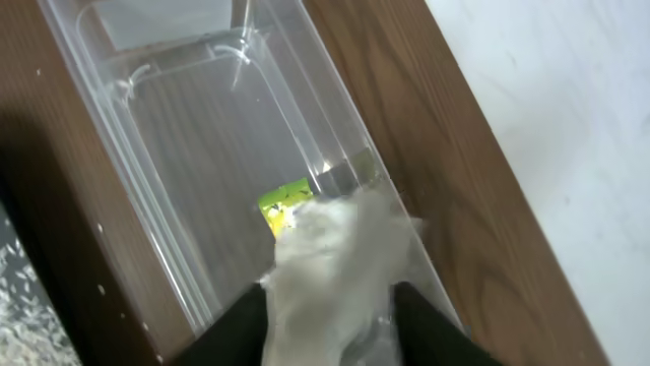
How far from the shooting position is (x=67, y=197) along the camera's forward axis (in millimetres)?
233

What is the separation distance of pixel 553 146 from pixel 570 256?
12.7cm

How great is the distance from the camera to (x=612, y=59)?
260mm

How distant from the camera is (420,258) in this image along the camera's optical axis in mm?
319

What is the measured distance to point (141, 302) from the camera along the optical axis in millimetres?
236

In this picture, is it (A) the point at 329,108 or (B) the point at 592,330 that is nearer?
(A) the point at 329,108

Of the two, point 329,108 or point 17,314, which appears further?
point 329,108

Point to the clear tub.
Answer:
(203, 121)

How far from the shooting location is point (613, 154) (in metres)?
0.284

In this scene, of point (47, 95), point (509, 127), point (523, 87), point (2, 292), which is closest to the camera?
point (2, 292)

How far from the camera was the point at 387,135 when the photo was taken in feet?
1.095

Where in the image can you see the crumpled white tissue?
(335, 269)

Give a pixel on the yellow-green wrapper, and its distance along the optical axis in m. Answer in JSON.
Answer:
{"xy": [282, 201], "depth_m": 0.252}

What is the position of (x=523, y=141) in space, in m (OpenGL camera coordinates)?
(0.211, 0.045, -0.352)

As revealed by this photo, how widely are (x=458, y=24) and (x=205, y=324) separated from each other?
386mm

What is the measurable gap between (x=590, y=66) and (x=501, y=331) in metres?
0.260

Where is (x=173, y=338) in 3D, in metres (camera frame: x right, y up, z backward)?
(-0.112, -0.112, -0.238)

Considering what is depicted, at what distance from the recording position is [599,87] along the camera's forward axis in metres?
0.274

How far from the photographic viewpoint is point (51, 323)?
8.48 inches

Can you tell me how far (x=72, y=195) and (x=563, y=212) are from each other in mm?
447
